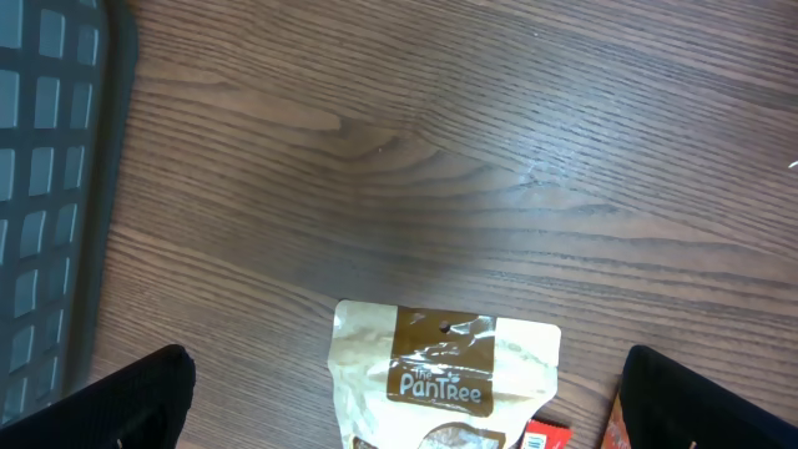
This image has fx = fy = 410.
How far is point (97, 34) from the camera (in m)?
0.23
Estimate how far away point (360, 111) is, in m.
0.27
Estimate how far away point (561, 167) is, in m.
0.26
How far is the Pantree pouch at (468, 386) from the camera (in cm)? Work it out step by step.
Real span: about 15.3 cm
Endpoints: (332, 373), (552, 395)
Span in the image = sqrt((552 - 332)^2 + (395 - 373)^2) = 221 px
Depth = focal length * real span / span in the image = 410 * 15.3 / 221 = 28.4 cm
